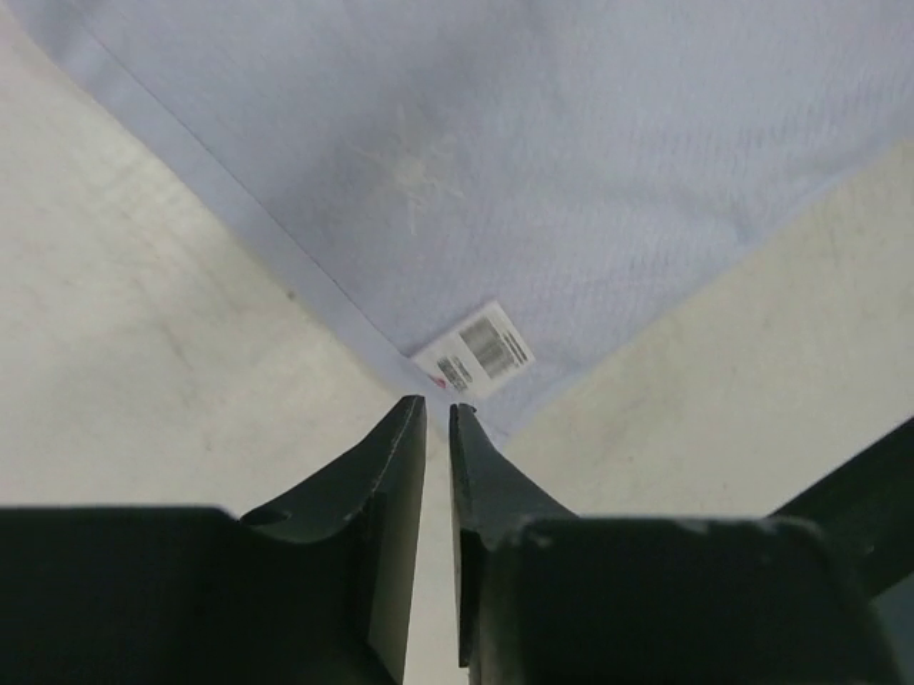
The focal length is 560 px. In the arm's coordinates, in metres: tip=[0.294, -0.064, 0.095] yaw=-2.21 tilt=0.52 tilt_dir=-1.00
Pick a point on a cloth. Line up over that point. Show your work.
Cloth: pixel (433, 160)
Spot straight below the gripper: (403, 314)
Offset right in the image ≈ 0.013 m
Offset up in the image ≈ 0.058 m
Image right, in the arm's axes = (cos(yaw), sin(yaw)) = (cos(-2.21), sin(-2.21)) = (-0.597, -0.803)
Image up, in the arm's axes = (-sin(yaw), cos(yaw)) = (0.803, -0.597)
Move = offset right × image right + offset up × image up = 0.013 × (-0.597, -0.803) + 0.058 × (0.803, -0.597) = (0.039, -0.045) m
Goal = tip + move = (0.294, -0.064) + (0.039, -0.045) = (0.333, -0.109) m
Distance to move = √(0.039² + (-0.045)²) = 0.060 m
Lined up before the move (within 0.02 m)? 0.060 ≥ 0.02, so no
